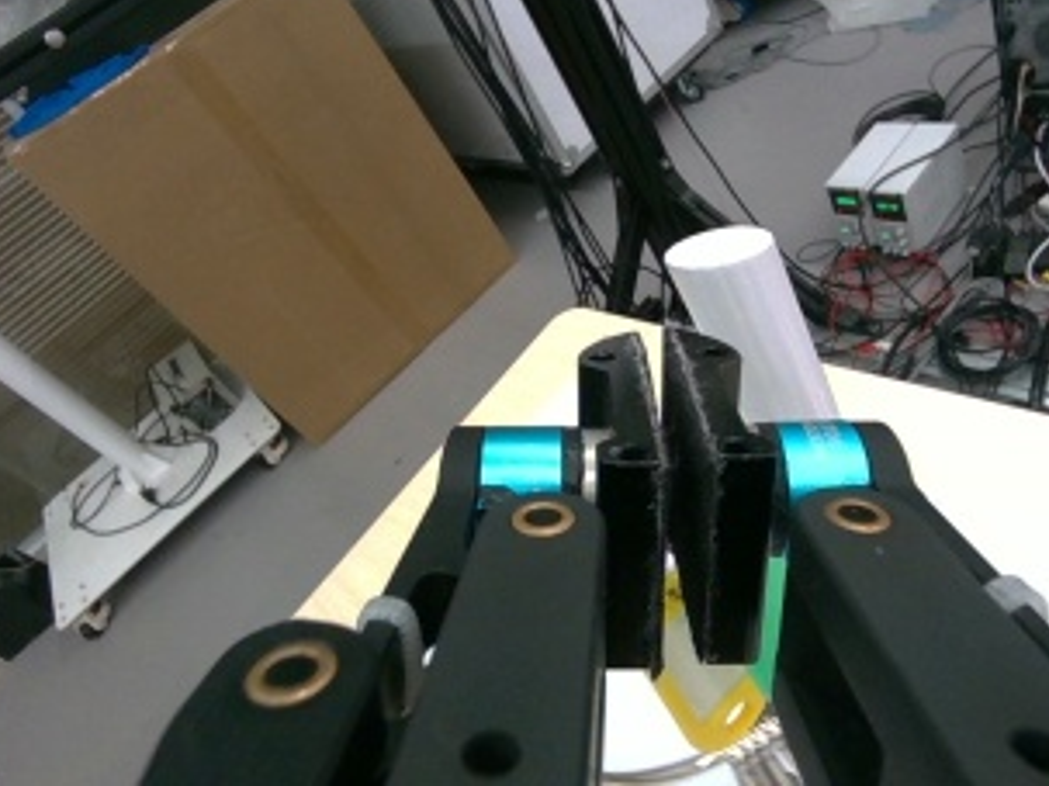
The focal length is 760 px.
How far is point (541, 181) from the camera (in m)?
1.17
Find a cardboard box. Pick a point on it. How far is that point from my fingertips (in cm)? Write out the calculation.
Where the fingertips would meet: pixel (634, 413), depth ≈ 11.2 cm
Cardboard box: pixel (250, 171), depth ≈ 155.8 cm
Ahead = object depth - fingertip depth = 155.8 - 11.2 = 144.6 cm
Right of the fingertips ≈ -68.1 cm
Down from the fingertips ≈ -41.8 cm
Total distance = sqrt(ahead^2 + right^2 + down^2) = sqrt(144.6^2 + (-68.1)^2 + (-41.8)^2) = 165.2 cm
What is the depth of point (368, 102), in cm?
167.1
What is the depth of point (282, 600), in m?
1.51
